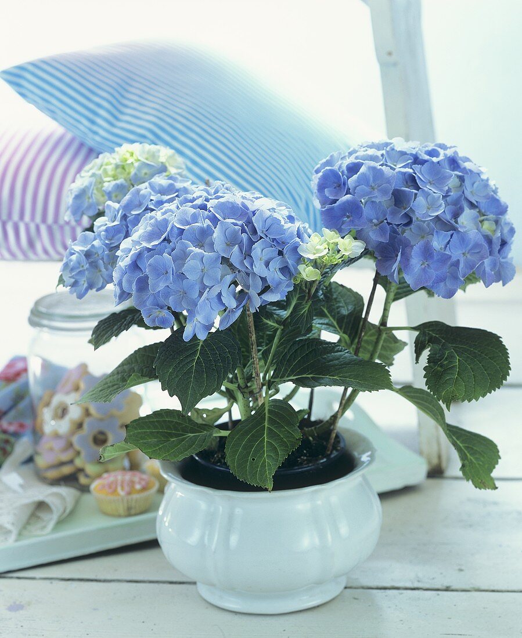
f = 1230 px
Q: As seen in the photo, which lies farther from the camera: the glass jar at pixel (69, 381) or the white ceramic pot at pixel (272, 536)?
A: glass jar
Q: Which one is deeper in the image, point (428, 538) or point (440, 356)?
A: point (428, 538)
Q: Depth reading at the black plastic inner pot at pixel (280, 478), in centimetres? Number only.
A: 108.8
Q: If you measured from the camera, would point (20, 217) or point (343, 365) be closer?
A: point (343, 365)
